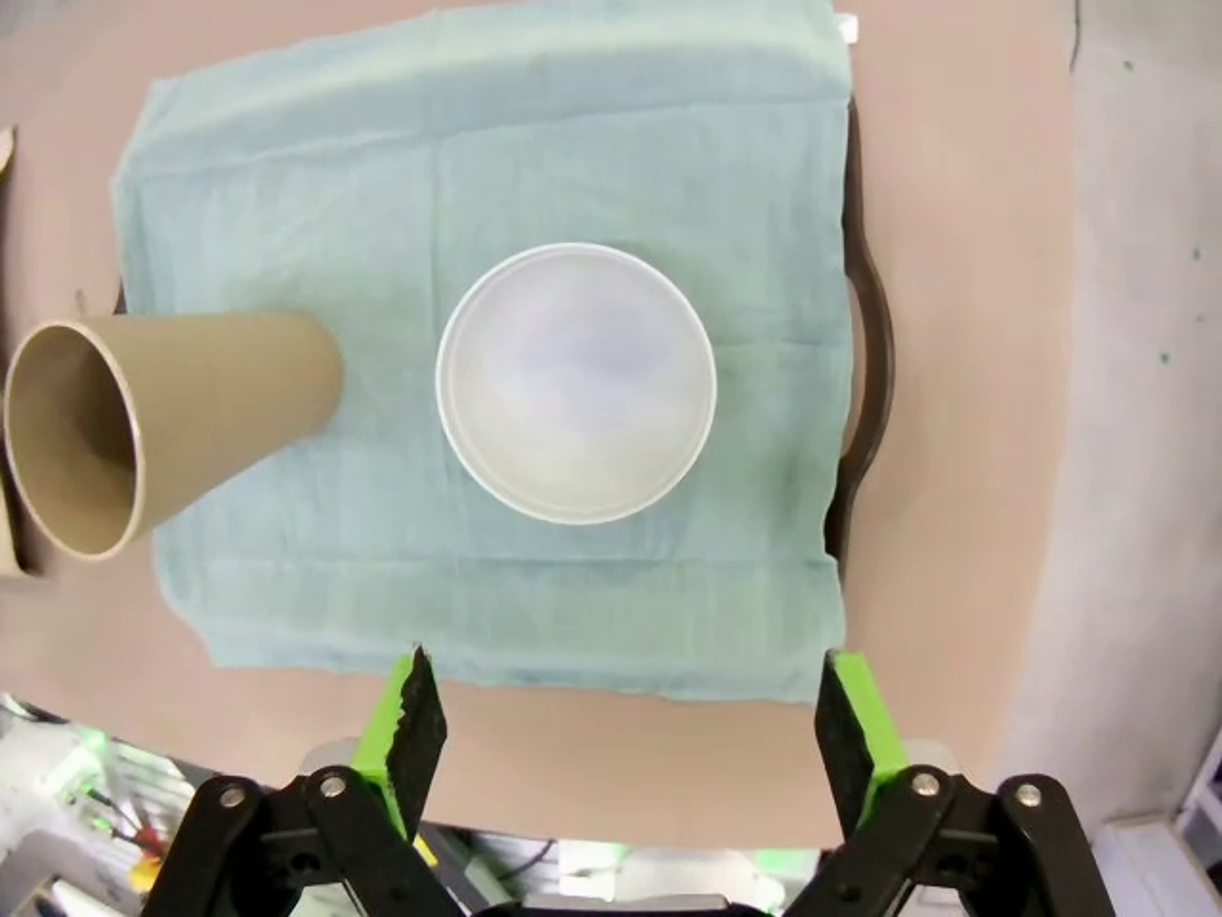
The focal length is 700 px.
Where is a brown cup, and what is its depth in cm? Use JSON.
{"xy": [161, 430], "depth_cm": 19.6}
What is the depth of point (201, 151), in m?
0.305
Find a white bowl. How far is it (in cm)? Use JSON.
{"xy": [575, 384], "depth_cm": 31.3}
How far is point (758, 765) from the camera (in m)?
0.379
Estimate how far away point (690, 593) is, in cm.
34.7
